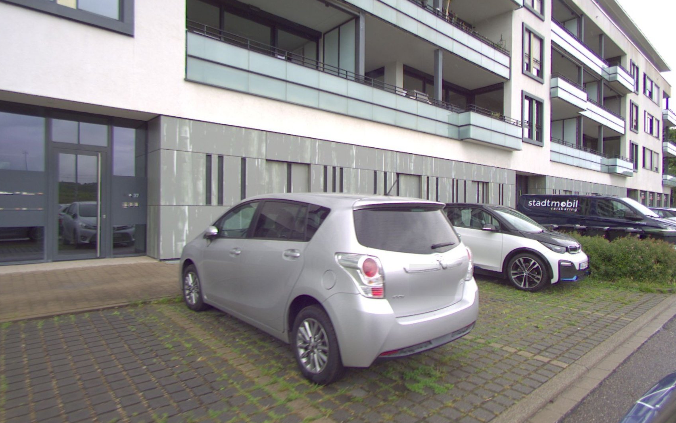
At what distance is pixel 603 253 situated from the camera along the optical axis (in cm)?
844

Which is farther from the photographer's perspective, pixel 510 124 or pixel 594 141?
pixel 594 141

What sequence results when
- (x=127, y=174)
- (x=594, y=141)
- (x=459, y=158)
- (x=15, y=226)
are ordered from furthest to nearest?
(x=594, y=141) > (x=459, y=158) > (x=127, y=174) > (x=15, y=226)

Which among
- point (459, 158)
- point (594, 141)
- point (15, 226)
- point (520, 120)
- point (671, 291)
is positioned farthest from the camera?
point (594, 141)

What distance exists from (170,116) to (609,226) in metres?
13.2

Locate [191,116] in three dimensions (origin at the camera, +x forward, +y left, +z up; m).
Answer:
(9.39, 3.52, 2.21)

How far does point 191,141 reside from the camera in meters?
9.40

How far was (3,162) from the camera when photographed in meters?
7.91

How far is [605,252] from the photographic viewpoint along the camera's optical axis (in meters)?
8.41

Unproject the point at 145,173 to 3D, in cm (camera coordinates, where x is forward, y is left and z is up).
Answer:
(973, 479, 91)

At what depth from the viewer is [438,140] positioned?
1605 centimetres

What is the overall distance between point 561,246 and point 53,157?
1043 centimetres

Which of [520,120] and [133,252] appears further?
[520,120]

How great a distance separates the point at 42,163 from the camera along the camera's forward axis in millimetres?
8348

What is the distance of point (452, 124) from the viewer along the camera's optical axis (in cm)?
1685

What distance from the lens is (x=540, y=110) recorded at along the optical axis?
22.8 metres

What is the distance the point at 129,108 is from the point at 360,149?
7062mm

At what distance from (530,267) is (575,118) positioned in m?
25.9

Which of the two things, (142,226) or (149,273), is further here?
(142,226)

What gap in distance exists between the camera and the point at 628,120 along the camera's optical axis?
34671 mm

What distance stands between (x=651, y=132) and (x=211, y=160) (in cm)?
4634

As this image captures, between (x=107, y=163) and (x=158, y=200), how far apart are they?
1497mm

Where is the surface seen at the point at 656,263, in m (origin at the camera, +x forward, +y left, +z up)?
(7.90, -6.30, -1.00)
